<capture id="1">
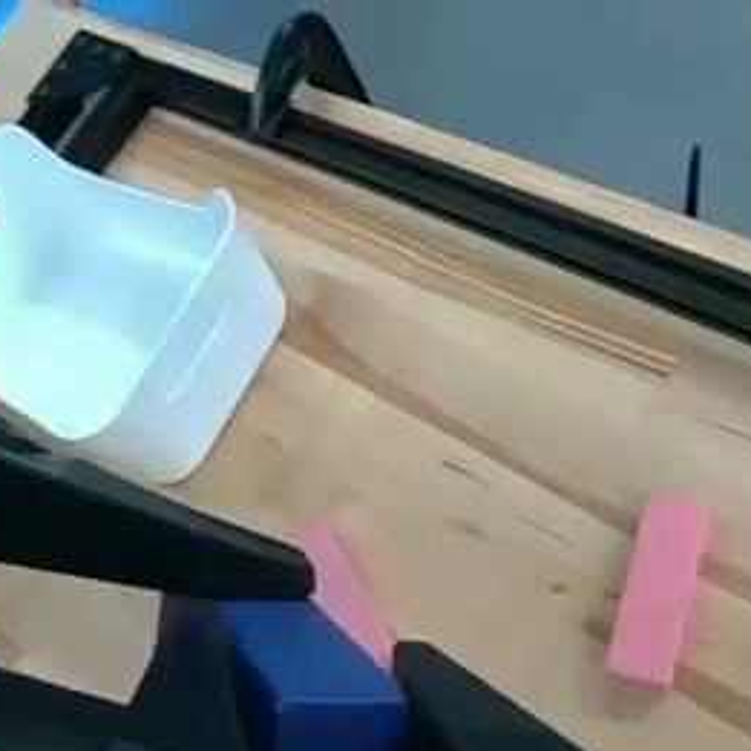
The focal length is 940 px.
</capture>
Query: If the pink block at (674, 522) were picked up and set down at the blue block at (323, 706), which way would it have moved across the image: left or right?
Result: left
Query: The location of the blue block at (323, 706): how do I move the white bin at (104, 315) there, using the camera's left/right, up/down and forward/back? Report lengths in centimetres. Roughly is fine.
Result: right by 11, down by 14, back by 45
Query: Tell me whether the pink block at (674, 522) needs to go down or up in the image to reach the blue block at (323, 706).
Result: down
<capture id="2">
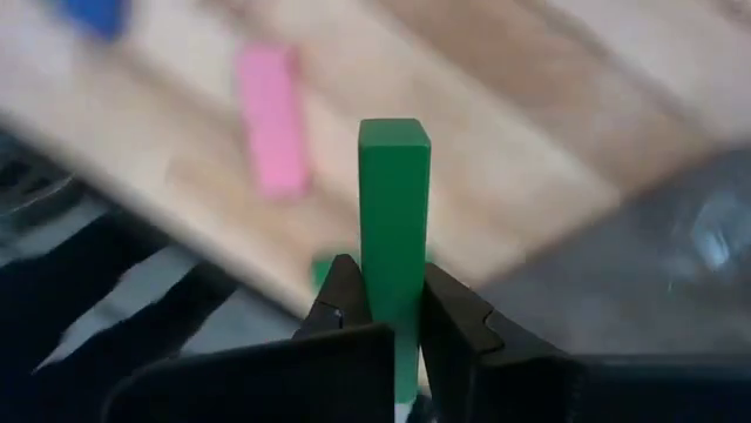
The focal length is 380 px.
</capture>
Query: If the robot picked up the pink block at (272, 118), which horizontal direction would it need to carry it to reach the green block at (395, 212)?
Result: right
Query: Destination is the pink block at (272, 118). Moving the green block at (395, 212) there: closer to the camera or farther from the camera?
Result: farther
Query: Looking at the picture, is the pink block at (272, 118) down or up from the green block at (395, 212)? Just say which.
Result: up
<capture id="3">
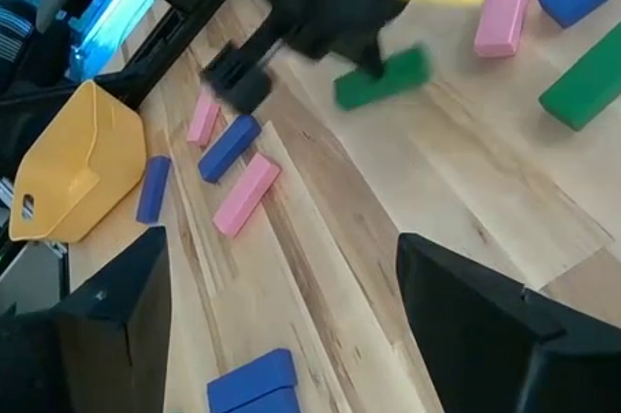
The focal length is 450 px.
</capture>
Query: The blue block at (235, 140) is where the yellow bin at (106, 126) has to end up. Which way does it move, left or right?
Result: right
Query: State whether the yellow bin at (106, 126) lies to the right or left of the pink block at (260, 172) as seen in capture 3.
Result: left
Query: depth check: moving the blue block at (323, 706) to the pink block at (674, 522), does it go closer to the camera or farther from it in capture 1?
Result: farther
